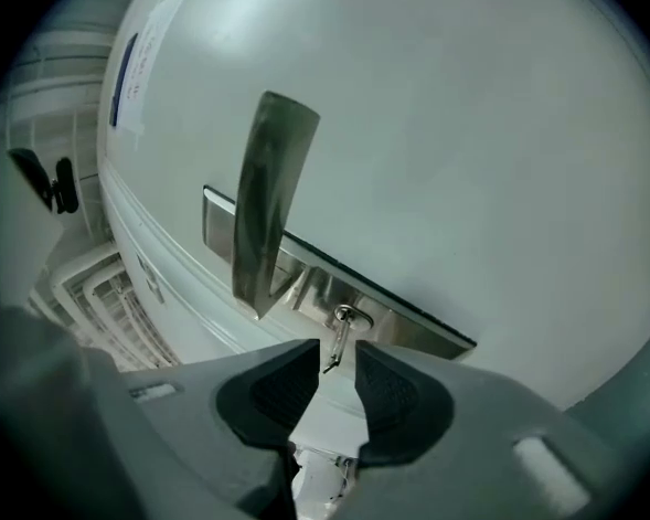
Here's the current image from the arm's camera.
Query: How far do you reckon pixel (351, 254) is from the small silver key at pixel (343, 329)? [millimeters] Reply in plain English.
Result: The straight-line distance between pixel (351, 254) and the small silver key at pixel (343, 329) is 74 mm.
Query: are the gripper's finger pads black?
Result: Yes, both finger pads are black.
Query: Looking at this photo, what's the depth of pixel (435, 268)? [millimeters] Reply in plain English.
Result: Pixel (435, 268) appears at a camera distance of 104 mm.
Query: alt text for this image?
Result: Wrist-camera view of a two-finger gripper in front of a pale door with a metal lever handle and a key in its lock.
Query: Say which is more distant from the camera: the small silver key at pixel (343, 329) or pixel (362, 176). Reply in plain English.
Result: Between the small silver key at pixel (343, 329) and pixel (362, 176), the more distant from the lens is the small silver key at pixel (343, 329).
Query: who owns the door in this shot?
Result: Can't tell from the photo who owns the door.
Query: Report the depth value at pixel (344, 169). [millimeters] Reply in plain English.
Result: The camera's distance to pixel (344, 169) comes out to 97 mm.
